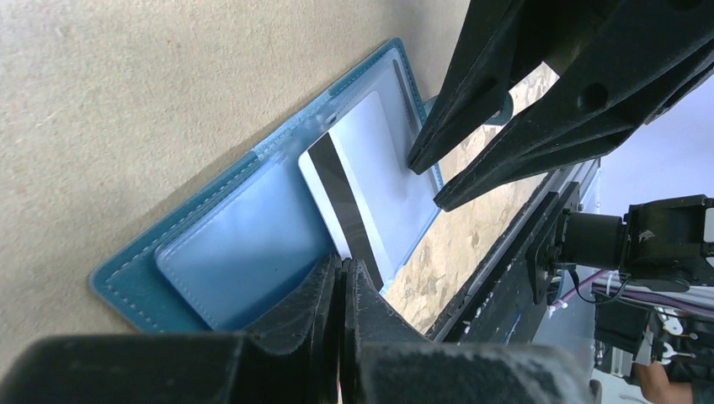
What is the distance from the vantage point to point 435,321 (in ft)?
0.810

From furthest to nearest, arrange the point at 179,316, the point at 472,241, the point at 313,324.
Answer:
the point at 472,241
the point at 179,316
the point at 313,324

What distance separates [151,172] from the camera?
0.102 metres

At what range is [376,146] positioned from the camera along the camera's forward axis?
0.161 metres

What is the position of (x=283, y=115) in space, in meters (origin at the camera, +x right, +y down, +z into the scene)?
(-0.029, -0.032, 0.134)

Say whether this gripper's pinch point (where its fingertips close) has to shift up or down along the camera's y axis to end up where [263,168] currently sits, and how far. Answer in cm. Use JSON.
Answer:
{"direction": "up", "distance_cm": 3.6}

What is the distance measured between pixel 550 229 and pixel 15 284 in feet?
1.401

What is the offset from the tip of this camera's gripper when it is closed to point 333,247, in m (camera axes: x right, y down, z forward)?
(-0.004, -0.007, -0.001)

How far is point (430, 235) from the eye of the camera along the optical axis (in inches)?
8.94

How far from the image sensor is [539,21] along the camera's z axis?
0.437 ft

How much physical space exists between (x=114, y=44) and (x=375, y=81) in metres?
0.099

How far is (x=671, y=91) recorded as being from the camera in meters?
0.112

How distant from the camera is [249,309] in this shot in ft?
0.393

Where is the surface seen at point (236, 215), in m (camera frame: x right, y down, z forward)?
(-0.040, 0.004, 0.115)

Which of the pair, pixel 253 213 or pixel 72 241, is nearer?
pixel 72 241

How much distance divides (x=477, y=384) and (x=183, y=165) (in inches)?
4.11

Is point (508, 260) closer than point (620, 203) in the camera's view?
Yes

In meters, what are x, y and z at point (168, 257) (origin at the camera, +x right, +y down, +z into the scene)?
(-0.053, 0.015, 0.100)

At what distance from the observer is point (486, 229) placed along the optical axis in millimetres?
294

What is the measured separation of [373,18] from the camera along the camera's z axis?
0.166 meters

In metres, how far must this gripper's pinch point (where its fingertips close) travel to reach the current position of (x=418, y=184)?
0.066

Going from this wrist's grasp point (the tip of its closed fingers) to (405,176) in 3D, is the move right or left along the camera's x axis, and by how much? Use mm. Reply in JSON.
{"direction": "right", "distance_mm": 29}

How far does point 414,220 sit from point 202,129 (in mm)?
113

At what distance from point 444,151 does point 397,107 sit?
0.031 metres

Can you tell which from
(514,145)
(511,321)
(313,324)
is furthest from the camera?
(511,321)

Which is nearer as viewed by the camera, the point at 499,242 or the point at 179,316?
the point at 179,316

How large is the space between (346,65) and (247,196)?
2.97 inches
